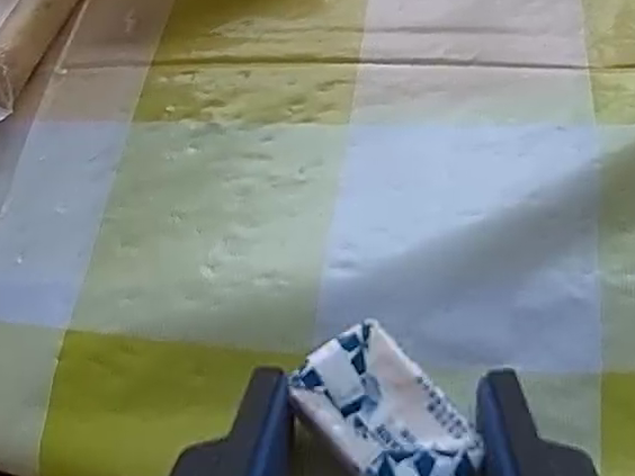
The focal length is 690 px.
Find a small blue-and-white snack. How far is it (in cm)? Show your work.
Location: (367, 398)
Edge pixels: (345, 463), (433, 384)
Span in pixels = √((433 − 345)² + (463 − 384)²) = 118 px
True span ≈ 2.0 cm
Depth = focal length × true span ÷ span in pixels = 690 × 2.0 ÷ 118 = 11.7 cm
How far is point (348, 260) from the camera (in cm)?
14.3
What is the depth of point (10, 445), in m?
0.128
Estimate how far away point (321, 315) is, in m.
0.137
